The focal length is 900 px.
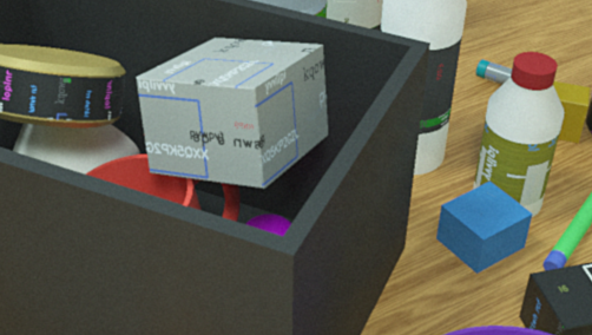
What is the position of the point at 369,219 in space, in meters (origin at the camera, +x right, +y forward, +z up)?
(0.042, 0.511, -0.030)

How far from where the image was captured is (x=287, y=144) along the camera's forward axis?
1.666 feet

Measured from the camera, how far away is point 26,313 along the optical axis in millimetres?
513

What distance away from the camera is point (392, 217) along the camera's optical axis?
0.57m

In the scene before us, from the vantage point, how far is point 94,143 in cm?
57.9

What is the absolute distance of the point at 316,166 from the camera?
619 millimetres

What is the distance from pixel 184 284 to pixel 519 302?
0.27 meters

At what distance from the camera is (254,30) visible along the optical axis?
57.3 cm

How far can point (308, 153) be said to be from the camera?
2.018ft

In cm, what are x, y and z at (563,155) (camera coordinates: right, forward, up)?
(22.0, 72.9, 1.0)

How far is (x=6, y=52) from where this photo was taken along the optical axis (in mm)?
516

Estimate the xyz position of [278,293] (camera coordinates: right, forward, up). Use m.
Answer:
(-0.008, 0.411, -0.058)

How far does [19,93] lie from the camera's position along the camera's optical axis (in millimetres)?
497
